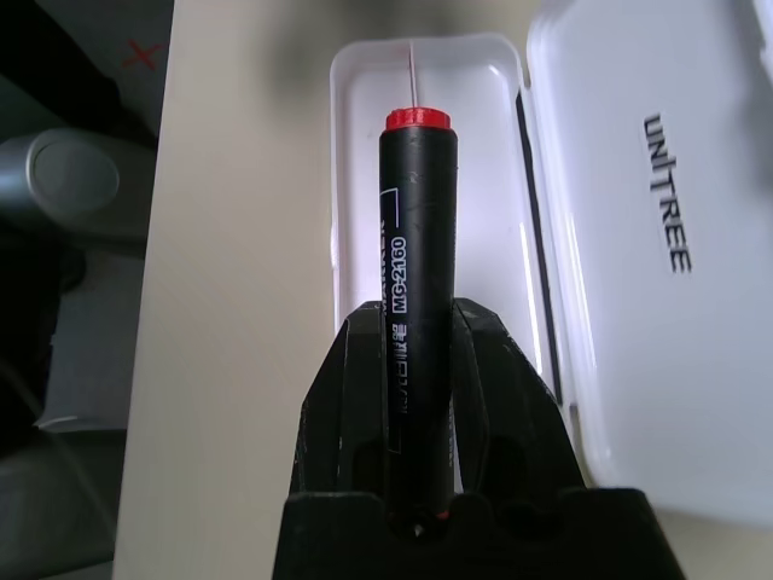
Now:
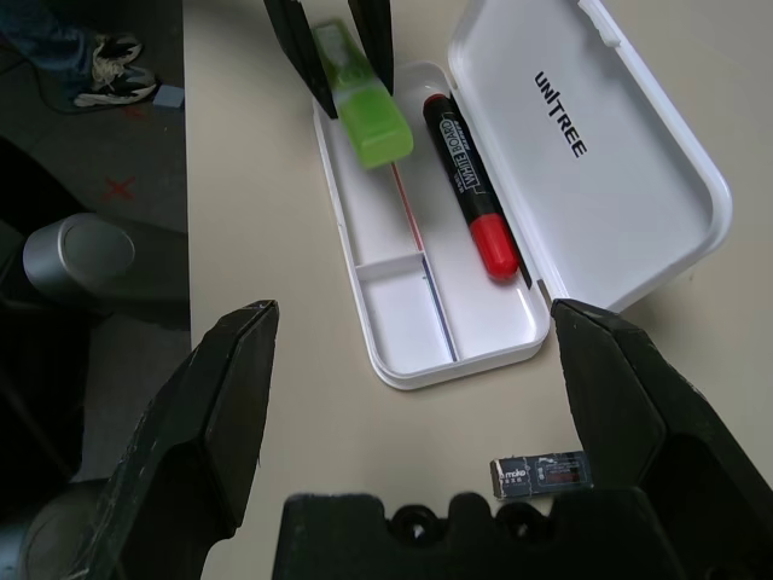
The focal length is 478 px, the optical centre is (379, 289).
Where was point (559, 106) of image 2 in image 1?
[669, 183]
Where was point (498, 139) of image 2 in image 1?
[567, 182]
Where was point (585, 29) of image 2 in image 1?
[752, 82]
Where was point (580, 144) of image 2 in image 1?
[684, 254]
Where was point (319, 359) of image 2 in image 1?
[276, 435]
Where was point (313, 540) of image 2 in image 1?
on the gripper
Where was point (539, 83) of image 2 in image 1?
[648, 133]
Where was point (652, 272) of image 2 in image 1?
[737, 505]
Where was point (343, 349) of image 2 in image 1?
hidden
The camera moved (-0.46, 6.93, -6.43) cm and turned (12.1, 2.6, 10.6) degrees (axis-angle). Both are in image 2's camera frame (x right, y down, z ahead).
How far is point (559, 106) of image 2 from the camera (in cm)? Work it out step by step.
In image 1: (669, 183)
Lens distortion: small
With the camera's turn undone = (669, 183) rotated by (-12.1, -2.6, -10.6) degrees = (617, 240)
Parallax in y = 240 − 106 = 134 px
Pixels from centre = 240 − 289 = -49 px
Depth = (focal length × move down − pixels from centre × move ahead) ÷ parallax = (478 × 6.93 − (-49) × (-6.43)) ÷ 134 = (3312.54 − 315.07) ÷ 134 = 2997.47 ÷ 134 = 22.4 cm
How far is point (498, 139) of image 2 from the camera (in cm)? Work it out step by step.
In image 1: (567, 182)
Lens distortion: small
With the camera's turn undone = (567, 182) rotated by (-12.1, -2.6, -10.6) degrees = (524, 256)
Parallax in y = 256 − 139 = 117 px
Pixels from centre = 256 − 289 = -33 px
Depth = (focal length × move down − pixels from centre × move ahead) ÷ parallax = (478 × 6.93 − (-33) × (-6.43)) ÷ 117 = (3312.54 − 212.19) ÷ 117 = 3100.35 ÷ 117 = 26.5 cm
